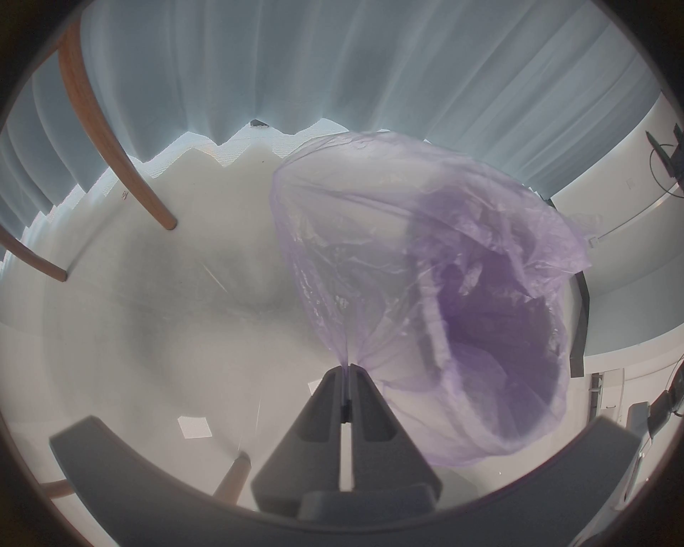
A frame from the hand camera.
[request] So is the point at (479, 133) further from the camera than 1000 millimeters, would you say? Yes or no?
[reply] no
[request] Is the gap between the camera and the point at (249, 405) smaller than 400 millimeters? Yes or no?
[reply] yes
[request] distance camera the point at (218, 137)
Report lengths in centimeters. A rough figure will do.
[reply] 31 centimeters.
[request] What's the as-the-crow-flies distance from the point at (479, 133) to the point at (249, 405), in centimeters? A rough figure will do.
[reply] It comes to 103 centimeters.
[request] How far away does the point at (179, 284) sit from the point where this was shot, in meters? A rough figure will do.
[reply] Looks like 0.25 meters.
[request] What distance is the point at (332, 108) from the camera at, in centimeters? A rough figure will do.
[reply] Roughly 41 centimeters.
